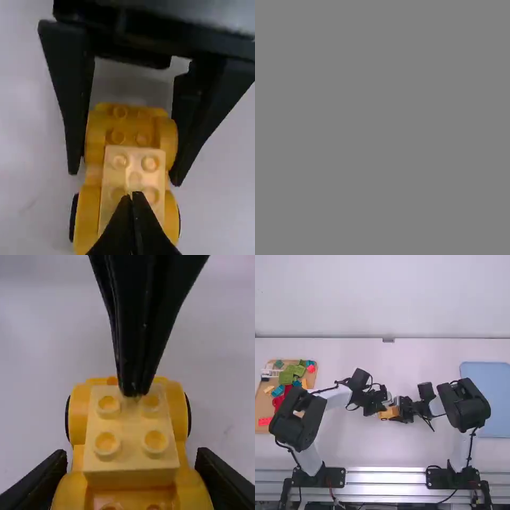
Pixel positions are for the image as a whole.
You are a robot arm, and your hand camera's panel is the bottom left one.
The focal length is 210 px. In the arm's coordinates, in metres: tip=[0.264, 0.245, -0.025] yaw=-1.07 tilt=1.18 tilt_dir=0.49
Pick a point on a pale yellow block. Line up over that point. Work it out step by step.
Pale yellow block: pixel (132, 436)
Where the gripper would land: (134, 461)
Gap right in the picture ≈ -0.001 m
Gap up in the picture ≈ 0.000 m
Picture right, in the arm's axes = (cos(yaw), sin(yaw)) = (cos(-1.07), sin(-1.07)) = (0.480, -0.877)
Picture up, in the arm's axes = (-sin(yaw), cos(yaw)) = (0.877, 0.480)
Move = gap right × picture right + gap up × picture up = -0.001 × (0.480, -0.877) + 0.000 × (0.877, 0.480) = (0.000, 0.001) m
Target = tip + move = (0.264, 0.245) + (0.000, 0.001) = (0.264, 0.246) m
Distance to move = √(0.000² + 0.001²) = 0.001 m
Lined up already (within 0.02 m)? 0.001 < 0.02, so yes
